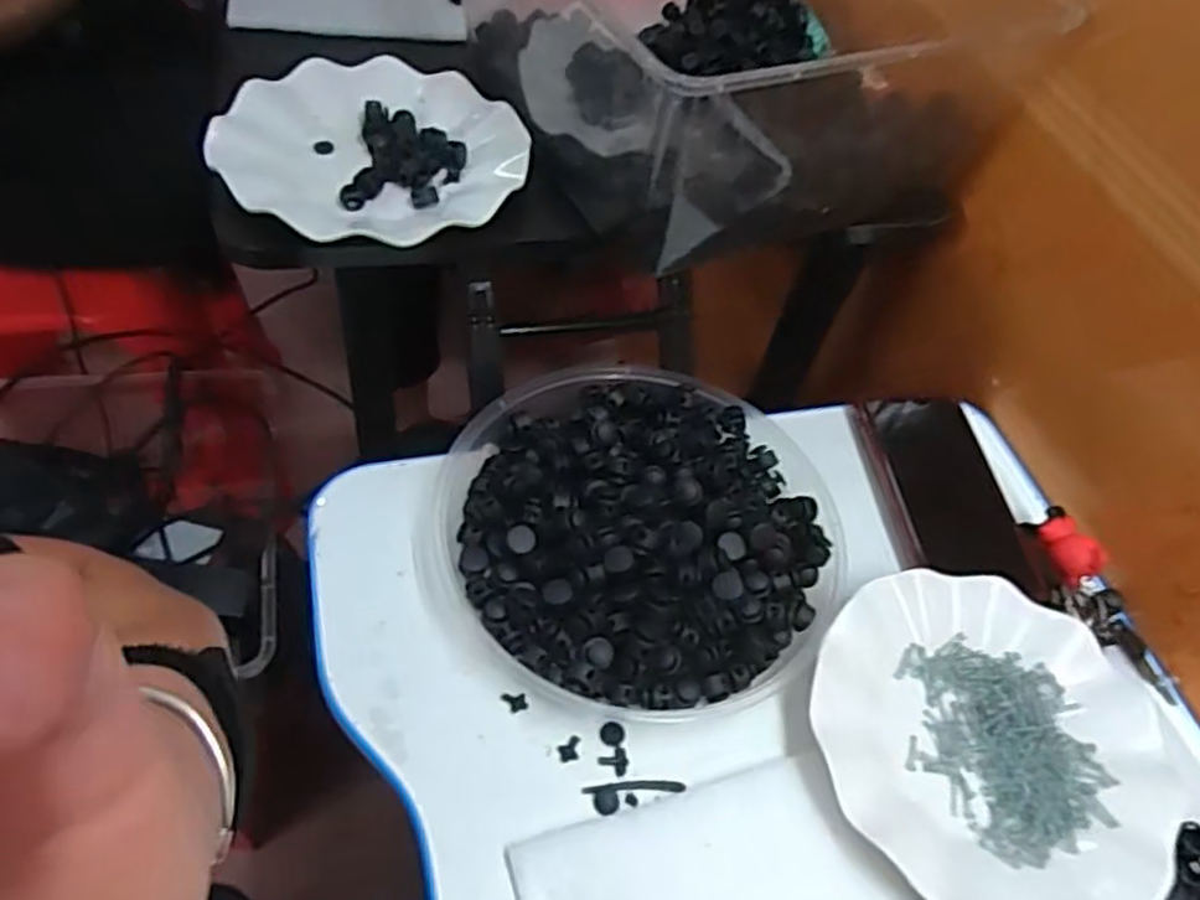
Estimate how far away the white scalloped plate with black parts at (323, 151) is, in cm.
53.0
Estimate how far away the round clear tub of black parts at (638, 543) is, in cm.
49.3
